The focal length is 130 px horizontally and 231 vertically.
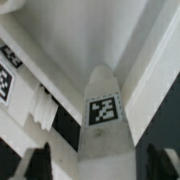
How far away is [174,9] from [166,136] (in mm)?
99

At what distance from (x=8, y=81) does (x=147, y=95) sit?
0.14 metres

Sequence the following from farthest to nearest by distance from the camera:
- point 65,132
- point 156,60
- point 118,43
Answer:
1. point 65,132
2. point 118,43
3. point 156,60

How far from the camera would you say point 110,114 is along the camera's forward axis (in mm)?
92

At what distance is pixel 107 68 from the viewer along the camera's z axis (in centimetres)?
14.6

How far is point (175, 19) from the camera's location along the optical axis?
11.3cm

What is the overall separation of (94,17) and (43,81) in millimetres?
66

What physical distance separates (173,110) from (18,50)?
18.3 centimetres

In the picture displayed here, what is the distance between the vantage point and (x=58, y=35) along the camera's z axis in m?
0.14

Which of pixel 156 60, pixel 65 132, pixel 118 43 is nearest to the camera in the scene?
pixel 156 60

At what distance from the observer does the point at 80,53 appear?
148 millimetres

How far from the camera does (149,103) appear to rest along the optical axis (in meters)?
0.13

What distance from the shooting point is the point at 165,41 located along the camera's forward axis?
0.383 ft

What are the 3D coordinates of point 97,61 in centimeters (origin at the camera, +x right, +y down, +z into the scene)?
(0.7, -1.8, 15.0)

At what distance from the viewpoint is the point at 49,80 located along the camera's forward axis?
0.417 feet

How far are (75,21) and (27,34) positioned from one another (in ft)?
0.18

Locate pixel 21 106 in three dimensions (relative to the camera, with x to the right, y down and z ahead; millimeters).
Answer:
(-76, 11, 138)

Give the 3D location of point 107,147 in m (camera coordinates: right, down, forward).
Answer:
(0.009, 0.019, 0.073)

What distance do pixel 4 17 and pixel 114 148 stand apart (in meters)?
0.14

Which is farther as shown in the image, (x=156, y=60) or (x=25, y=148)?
(x=25, y=148)

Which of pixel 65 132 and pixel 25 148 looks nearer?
pixel 25 148

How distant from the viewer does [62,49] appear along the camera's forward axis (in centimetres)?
14.7
